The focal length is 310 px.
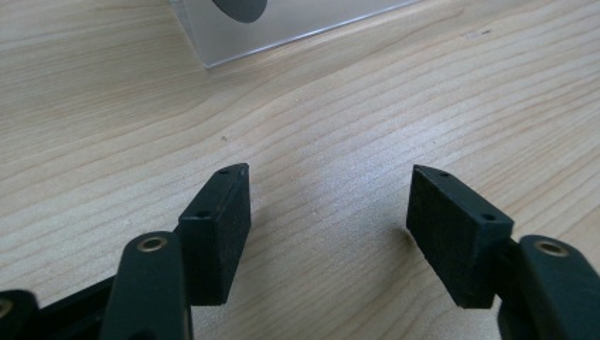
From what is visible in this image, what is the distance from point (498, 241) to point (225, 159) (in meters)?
0.119

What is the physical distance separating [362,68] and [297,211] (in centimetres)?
10.3

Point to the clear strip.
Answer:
(297, 29)

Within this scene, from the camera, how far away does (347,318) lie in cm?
12.9

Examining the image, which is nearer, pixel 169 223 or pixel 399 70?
pixel 169 223

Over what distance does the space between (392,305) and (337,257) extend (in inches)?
1.23

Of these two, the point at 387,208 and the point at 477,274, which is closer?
the point at 477,274

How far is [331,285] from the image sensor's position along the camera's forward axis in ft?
0.441

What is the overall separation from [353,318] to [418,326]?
0.028 meters

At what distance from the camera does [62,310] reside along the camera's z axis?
63 millimetres

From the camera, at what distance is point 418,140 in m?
0.172

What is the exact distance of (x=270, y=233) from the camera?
13.8 cm

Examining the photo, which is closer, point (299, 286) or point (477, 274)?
point (477, 274)

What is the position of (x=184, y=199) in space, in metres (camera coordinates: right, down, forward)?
(-0.053, 0.013, 0.141)

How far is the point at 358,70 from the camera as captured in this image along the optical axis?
191 millimetres

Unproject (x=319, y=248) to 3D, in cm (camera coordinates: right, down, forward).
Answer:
(0.9, 3.6, 14.1)

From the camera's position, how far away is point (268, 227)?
138 mm

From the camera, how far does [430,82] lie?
0.192 m
